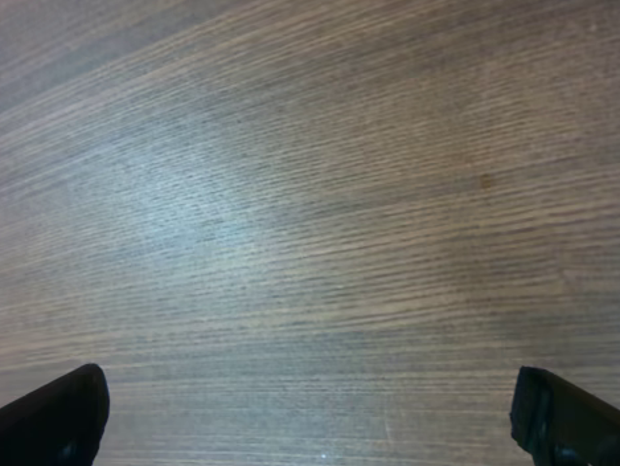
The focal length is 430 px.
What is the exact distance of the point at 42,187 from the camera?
0.813 ft

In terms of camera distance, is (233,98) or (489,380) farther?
(233,98)

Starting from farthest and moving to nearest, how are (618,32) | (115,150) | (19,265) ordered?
1. (19,265)
2. (115,150)
3. (618,32)

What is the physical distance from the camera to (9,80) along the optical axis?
249 millimetres

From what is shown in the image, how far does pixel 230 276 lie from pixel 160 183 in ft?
0.20

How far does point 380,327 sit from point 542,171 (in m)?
0.09

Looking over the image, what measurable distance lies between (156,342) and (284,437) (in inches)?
3.28

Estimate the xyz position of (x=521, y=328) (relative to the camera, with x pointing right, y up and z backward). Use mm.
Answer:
(82, -37, -165)

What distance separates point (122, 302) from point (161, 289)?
1.13 inches

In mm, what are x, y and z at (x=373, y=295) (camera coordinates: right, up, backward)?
(27, -27, -185)

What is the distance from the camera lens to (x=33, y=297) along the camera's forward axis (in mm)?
259

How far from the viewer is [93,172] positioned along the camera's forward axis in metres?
0.23

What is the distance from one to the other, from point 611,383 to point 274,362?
138 millimetres

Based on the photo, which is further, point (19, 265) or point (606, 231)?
point (19, 265)

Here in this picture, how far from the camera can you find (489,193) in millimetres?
164

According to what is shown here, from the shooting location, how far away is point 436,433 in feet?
0.59

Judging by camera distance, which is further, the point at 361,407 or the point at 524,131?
the point at 361,407

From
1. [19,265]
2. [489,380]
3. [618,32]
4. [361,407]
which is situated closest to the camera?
[618,32]

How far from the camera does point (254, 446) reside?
0.21 metres

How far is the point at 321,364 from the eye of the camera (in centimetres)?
19.6

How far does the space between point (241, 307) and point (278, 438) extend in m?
0.07

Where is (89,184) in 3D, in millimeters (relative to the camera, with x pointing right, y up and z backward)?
(-121, 26, -235)

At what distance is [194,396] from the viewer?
0.733ft
